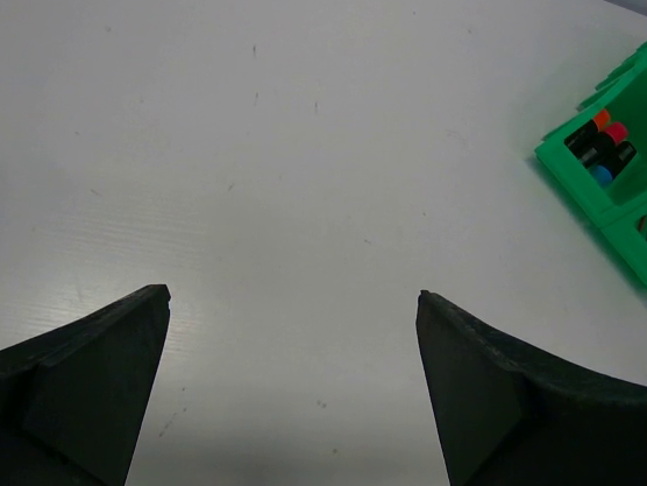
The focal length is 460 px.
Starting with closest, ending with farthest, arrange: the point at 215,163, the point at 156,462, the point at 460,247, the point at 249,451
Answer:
the point at 156,462
the point at 249,451
the point at 215,163
the point at 460,247

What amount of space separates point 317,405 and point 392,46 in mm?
410

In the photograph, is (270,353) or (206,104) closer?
(270,353)

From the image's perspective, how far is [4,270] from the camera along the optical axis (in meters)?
0.342

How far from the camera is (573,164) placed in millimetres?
526

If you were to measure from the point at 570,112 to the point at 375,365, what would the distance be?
0.444 m

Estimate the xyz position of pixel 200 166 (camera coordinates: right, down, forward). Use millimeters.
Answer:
(-114, -71, 420)

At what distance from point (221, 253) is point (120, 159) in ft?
0.400

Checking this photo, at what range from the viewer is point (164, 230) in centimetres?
39.2

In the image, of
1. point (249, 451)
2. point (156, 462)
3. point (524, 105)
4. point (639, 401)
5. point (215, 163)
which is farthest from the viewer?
point (524, 105)

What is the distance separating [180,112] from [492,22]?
0.440 metres

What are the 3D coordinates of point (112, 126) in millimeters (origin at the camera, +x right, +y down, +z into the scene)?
(-189, -104, 402)

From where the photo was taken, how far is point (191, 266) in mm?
391

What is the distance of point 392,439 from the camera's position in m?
0.409

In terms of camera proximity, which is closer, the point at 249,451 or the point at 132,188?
the point at 249,451

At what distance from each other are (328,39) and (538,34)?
323 millimetres

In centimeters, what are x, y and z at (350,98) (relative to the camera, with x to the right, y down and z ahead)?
(2.9, -15.7, 49.9)

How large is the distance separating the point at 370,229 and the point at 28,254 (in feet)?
0.992

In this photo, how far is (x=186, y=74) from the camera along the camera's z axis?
0.441 m

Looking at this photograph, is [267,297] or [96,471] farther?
[267,297]

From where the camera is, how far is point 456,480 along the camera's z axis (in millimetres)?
108

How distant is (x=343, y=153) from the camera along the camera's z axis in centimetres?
47.6

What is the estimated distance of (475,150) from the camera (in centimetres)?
53.8
